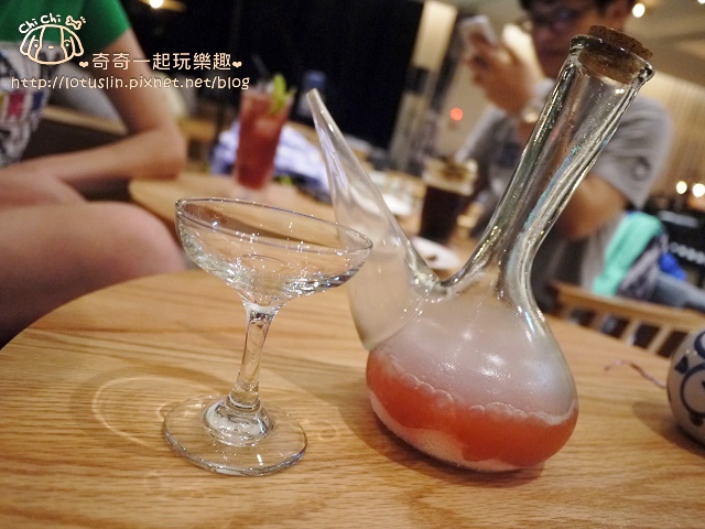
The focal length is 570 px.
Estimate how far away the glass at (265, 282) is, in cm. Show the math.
Edges: (260, 203), (260, 475)
Actual size ~ 13.3 cm
Size in pixels = 475 - 203 = 272 px
Depth = focal length * actual size / size in pixels = 570 * 13.3 / 272 = 27.9 cm
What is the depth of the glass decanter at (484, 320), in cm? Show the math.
Edges: (570, 44), (570, 435)
Actual size ~ 20.3 cm
Size in pixels = 435 - 44 = 391 px
Depth = focal length * actual size / size in pixels = 570 * 20.3 / 391 = 29.6 cm
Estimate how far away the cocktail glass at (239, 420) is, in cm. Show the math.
Edges: (263, 204), (263, 475)
Actual size ~ 13.3 cm
Size in pixels = 475 - 204 = 271 px
Depth = focal length * actual size / size in pixels = 570 * 13.3 / 271 = 28.0 cm
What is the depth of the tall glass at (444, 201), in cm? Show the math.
Edges: (451, 159), (444, 245)
Actual size ~ 15.2 cm
Size in pixels = sqrt((451 - 444)**2 + (245 - 159)**2) = 86 px
Depth = focal length * actual size / size in pixels = 570 * 15.2 / 86 = 100.7 cm
